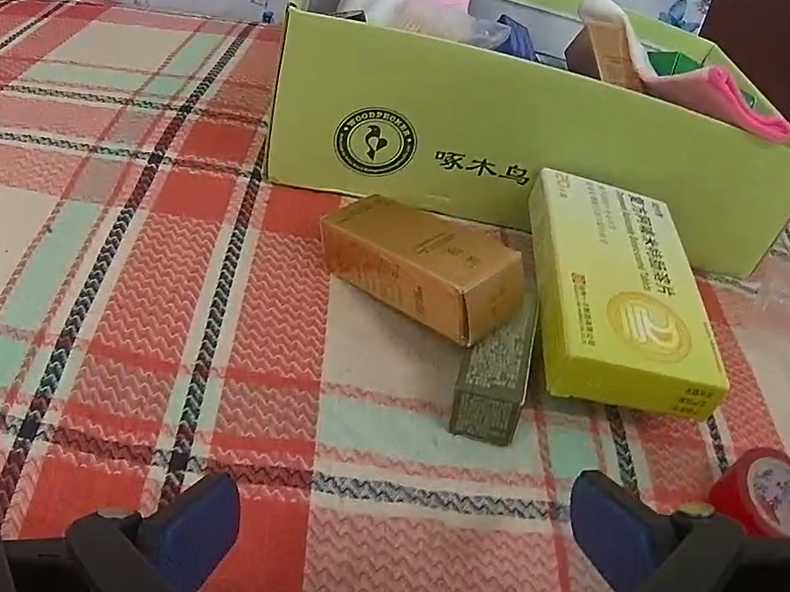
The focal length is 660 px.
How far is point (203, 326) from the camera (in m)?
0.236
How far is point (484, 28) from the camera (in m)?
0.339
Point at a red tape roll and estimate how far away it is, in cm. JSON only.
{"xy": [764, 505], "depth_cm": 21.1}
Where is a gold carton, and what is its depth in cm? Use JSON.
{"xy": [423, 266], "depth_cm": 23.1}
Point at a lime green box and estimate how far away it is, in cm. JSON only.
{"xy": [503, 147], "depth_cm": 29.3}
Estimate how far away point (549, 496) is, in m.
0.215
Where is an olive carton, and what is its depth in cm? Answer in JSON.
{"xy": [494, 377], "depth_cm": 22.0}
